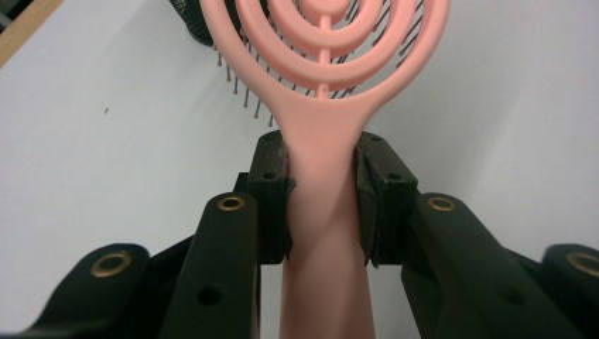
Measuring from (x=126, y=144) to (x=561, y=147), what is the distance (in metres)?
0.237

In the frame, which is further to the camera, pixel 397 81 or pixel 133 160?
pixel 133 160

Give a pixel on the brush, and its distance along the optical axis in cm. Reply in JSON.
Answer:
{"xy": [325, 106], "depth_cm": 8.1}

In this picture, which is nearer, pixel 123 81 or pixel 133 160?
pixel 133 160

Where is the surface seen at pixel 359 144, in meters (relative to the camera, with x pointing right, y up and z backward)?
(0.017, 0.007, -0.085)

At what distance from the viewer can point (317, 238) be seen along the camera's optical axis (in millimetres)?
75

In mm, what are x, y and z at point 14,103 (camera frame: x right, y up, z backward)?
(-234, 54, -251)

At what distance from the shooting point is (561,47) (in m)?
0.150

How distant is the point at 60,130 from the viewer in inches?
8.77

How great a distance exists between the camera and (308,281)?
0.242 feet

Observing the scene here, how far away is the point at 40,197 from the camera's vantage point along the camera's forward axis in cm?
20.1

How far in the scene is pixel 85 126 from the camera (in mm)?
217

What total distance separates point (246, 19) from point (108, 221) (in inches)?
6.19

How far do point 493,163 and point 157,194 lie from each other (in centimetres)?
17.5

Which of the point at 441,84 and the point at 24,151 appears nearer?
the point at 441,84

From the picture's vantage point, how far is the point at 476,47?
162 millimetres

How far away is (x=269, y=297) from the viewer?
0.140 metres
